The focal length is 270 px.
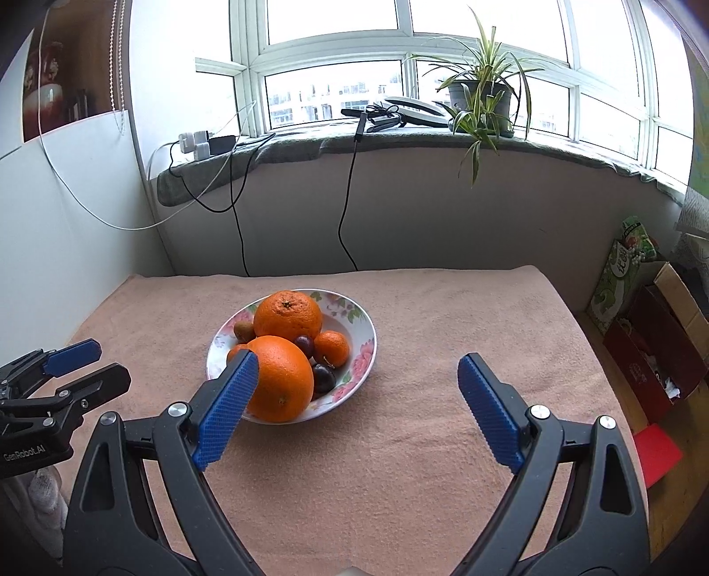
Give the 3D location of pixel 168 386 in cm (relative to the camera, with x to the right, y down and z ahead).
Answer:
(-22.0, 12.4, 24.6)

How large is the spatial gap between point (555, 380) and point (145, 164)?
85.3 centimetres

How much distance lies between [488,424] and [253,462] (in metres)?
0.195

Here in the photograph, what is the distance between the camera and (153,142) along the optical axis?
48.1 centimetres

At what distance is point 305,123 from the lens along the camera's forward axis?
1.110m

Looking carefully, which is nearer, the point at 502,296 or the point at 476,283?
the point at 502,296

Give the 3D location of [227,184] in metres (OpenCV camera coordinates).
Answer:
(-0.258, -0.191, 0.479)

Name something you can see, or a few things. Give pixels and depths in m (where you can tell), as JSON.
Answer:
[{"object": "red block", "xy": [656, 452]}, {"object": "floral bowl", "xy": [361, 355], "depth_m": 0.249}, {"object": "small mandarin", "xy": [332, 348], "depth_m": 0.245}, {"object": "potted plant", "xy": [481, 100]}, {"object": "brown kiwi", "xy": [244, 330], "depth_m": 0.271}, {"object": "pink towel-covered table", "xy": [443, 319], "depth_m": 0.310}]

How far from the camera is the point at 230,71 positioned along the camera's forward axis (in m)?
0.806

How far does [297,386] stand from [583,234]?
0.675 meters

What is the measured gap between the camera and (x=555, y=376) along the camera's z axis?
0.215m

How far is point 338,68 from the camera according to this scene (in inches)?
36.97

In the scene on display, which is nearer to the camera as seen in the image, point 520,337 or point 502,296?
point 520,337

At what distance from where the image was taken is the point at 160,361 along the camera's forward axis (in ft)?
0.906

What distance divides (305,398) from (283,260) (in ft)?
1.351

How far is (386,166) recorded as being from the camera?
445mm

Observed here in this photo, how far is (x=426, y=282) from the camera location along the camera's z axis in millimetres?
373

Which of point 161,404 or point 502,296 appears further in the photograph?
point 502,296
